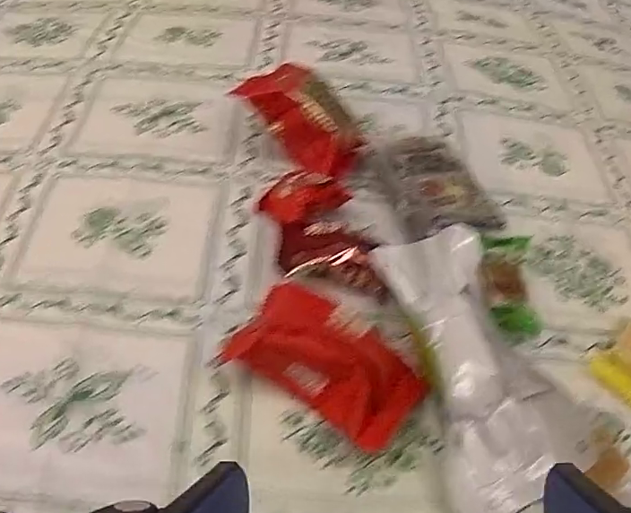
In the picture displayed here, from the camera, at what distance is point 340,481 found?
0.665ft

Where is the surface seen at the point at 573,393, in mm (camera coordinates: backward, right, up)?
(-235, 96, -51)

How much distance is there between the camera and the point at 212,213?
0.939ft

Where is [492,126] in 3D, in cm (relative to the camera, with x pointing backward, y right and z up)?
(-36.0, 9.7, 7.3)

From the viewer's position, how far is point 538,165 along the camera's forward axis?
13.38 inches

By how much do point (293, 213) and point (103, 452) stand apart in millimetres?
122

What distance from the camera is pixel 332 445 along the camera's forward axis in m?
0.21

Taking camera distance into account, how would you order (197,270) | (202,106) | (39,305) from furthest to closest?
(202,106)
(197,270)
(39,305)

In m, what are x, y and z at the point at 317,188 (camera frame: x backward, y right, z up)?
(-0.281, 0.001, 0.028)

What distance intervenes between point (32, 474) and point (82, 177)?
0.15 m

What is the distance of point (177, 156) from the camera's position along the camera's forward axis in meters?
0.31

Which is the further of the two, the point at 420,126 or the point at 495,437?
the point at 420,126

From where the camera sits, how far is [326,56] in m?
0.39

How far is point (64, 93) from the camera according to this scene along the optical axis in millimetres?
342

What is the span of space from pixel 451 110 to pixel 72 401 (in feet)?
0.84

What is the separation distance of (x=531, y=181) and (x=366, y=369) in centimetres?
16.9

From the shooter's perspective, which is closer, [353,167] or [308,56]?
[353,167]

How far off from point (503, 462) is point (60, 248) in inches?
7.44

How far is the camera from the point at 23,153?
0.30m

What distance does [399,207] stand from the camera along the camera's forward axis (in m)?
0.30

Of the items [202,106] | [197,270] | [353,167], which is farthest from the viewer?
[202,106]

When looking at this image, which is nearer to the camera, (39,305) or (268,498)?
(268,498)

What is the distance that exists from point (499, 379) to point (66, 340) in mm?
153
